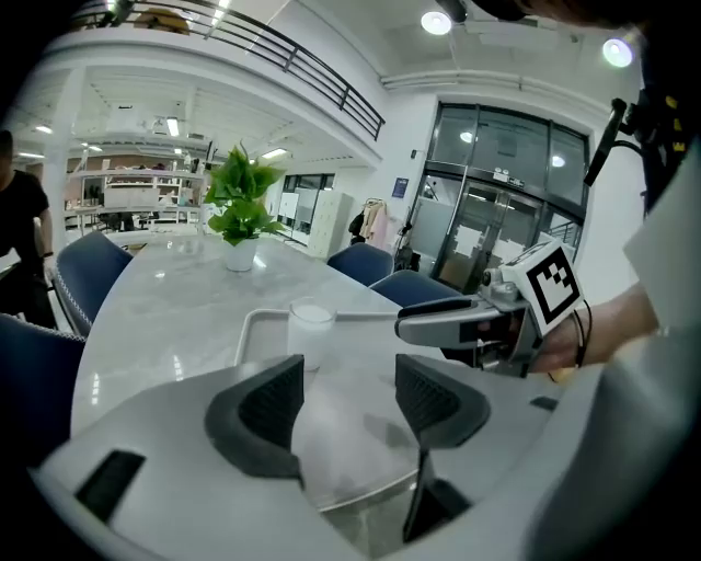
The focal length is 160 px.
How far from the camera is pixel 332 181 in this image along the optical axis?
187.81 inches

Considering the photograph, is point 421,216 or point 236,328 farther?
point 421,216

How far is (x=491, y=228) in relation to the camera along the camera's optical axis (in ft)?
8.39

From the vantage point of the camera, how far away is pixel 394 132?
10.327 feet

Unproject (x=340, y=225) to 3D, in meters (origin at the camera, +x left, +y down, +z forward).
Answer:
(0.250, -1.274, 4.112)

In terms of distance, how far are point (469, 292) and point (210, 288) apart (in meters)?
3.84

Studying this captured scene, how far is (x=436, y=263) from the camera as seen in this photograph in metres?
3.28

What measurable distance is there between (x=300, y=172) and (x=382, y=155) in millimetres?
3319

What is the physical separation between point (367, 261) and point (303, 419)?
32.54 inches

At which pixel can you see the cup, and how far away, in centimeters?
(310,329), 17.3 centimeters

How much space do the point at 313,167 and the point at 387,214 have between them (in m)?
3.40

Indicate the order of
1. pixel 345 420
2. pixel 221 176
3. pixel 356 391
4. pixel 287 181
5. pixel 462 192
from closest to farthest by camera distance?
1. pixel 345 420
2. pixel 356 391
3. pixel 221 176
4. pixel 462 192
5. pixel 287 181

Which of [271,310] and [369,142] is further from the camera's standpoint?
[369,142]

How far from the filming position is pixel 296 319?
17.2 centimetres

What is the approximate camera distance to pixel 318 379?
0.19 m

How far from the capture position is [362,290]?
52.0 cm

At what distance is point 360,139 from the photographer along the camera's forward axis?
2.79 m

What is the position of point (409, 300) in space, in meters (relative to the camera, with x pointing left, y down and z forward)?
(-0.203, 0.089, 0.543)
